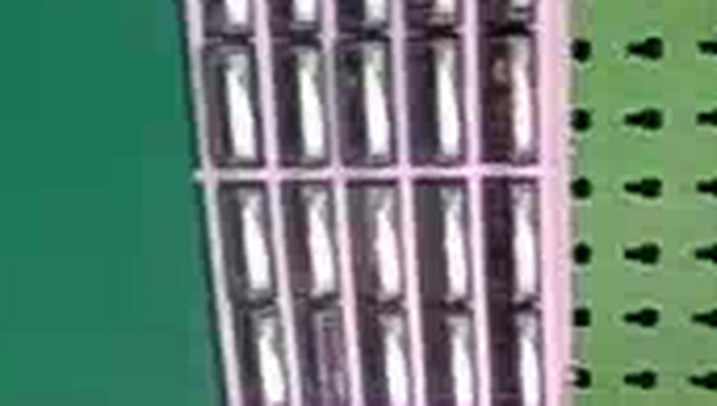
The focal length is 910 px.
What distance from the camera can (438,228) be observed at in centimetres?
55.0

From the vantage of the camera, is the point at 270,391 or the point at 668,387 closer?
the point at 270,391

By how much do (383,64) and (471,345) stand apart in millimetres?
175

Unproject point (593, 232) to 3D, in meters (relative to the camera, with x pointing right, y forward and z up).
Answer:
(0.177, 0.666, -0.022)

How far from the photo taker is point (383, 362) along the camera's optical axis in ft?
1.89

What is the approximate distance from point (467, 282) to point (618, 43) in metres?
0.23

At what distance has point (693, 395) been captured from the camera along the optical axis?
0.66 m

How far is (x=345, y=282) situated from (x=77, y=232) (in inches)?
6.41

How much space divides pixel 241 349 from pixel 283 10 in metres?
0.22

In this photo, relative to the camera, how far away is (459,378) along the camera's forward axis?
555mm

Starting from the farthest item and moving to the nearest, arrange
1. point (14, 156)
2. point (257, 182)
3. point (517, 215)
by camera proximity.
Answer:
point (257, 182)
point (517, 215)
point (14, 156)

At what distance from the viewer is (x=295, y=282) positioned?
577mm

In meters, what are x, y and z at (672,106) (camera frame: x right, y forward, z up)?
(0.226, 0.638, 0.069)

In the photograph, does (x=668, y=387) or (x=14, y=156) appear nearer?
(x=14, y=156)

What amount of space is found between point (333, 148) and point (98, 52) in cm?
13.9

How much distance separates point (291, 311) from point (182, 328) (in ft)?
0.22

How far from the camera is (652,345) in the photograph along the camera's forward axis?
663 mm

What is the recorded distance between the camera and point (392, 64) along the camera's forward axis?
1.763 feet

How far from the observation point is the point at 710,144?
63.3 cm

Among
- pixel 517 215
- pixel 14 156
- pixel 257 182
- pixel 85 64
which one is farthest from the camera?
pixel 257 182

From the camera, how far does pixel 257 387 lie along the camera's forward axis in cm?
59.9

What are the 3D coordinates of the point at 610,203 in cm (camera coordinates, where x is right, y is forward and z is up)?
(18.7, 66.0, 0.0)

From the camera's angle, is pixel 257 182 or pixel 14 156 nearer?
pixel 14 156
